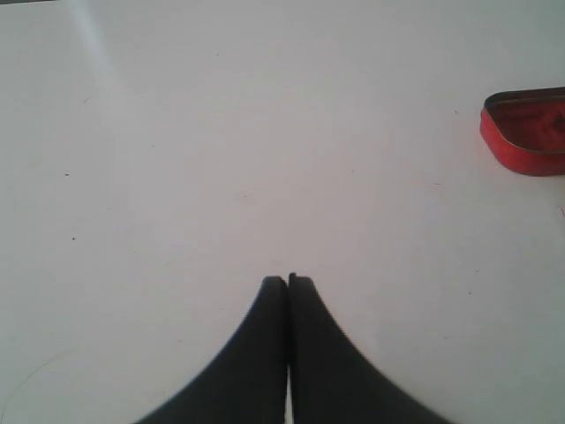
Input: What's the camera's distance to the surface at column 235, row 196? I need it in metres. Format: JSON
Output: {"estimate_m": 0.361}
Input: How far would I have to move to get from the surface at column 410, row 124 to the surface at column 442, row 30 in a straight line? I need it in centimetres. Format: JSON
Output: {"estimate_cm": 22.1}
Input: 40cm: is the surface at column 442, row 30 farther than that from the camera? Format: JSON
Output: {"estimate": true}
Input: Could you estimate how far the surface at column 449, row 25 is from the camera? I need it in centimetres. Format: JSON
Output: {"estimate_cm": 57.6}
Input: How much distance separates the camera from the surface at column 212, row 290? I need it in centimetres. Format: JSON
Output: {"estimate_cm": 29.1}
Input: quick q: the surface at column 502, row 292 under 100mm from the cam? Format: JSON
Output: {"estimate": false}
